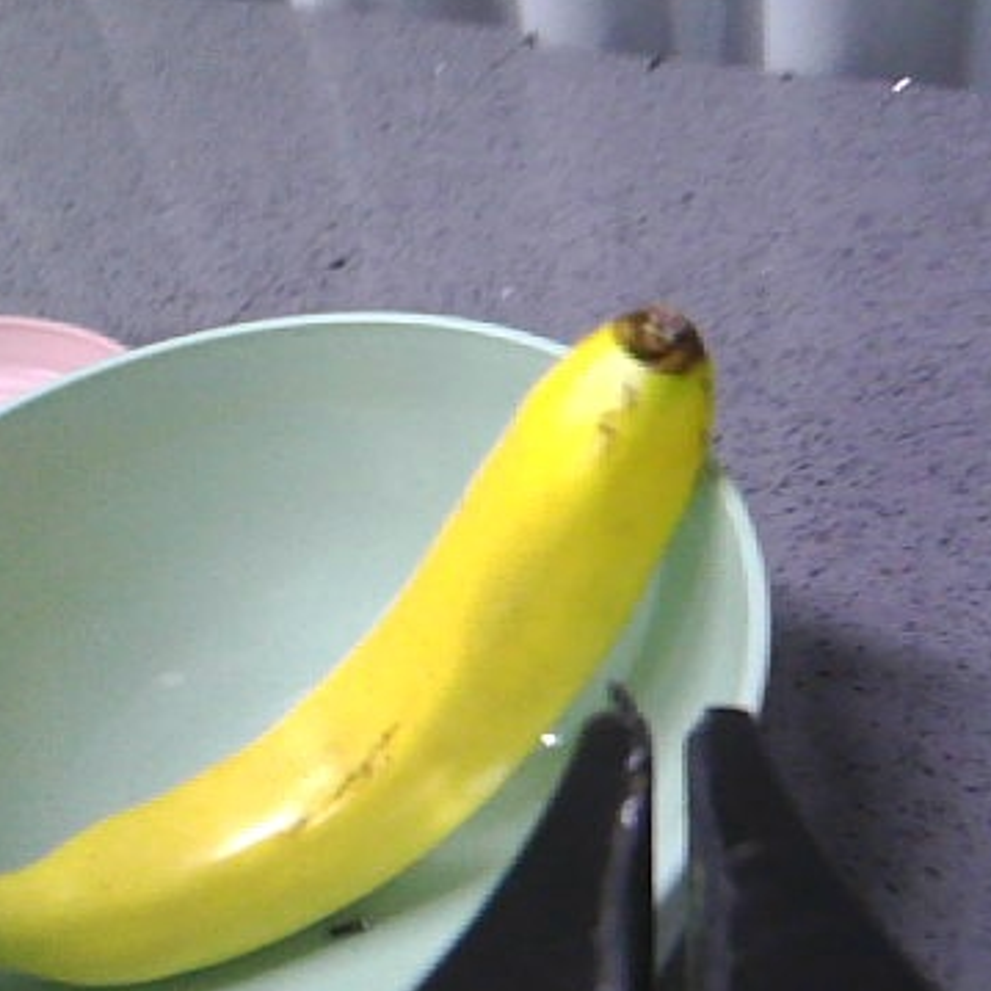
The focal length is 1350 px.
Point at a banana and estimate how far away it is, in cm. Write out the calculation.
Location: (390, 719)
Edge pixels: (19, 973), (708, 437)
Size in pixels = sqrt((708 - 19)^2 + (973 - 437)^2) = 873 px
True size: about 16.6 cm
Depth = focal length * true size / size in pixels = 1350 * 16.6 / 873 = 25.7 cm
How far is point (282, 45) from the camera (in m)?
0.680
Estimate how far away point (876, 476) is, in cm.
40.1
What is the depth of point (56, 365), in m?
0.450
